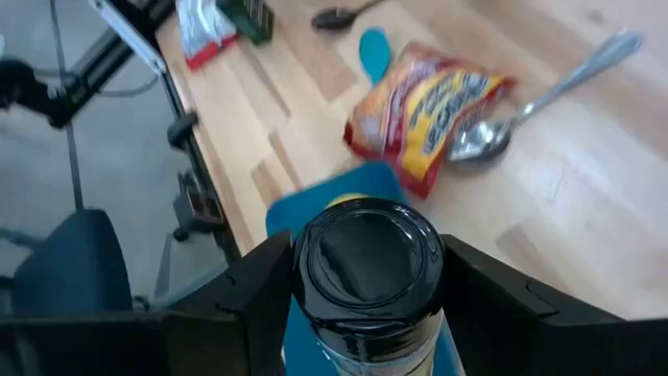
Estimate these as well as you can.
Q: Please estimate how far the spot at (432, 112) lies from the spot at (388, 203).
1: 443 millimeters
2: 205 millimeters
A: 2
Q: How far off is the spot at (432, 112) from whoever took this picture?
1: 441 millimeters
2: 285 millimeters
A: 2
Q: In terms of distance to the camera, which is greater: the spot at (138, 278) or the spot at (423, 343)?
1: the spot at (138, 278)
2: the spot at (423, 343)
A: 1
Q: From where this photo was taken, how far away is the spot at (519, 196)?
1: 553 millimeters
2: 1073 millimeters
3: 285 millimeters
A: 3
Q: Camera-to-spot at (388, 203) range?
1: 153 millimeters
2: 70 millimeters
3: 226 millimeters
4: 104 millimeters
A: 4
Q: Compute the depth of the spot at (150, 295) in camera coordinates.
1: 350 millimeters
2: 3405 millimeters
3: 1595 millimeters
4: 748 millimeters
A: 3
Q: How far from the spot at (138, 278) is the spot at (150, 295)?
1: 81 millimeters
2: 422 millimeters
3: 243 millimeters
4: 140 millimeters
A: 4
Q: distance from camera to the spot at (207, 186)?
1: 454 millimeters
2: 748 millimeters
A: 1
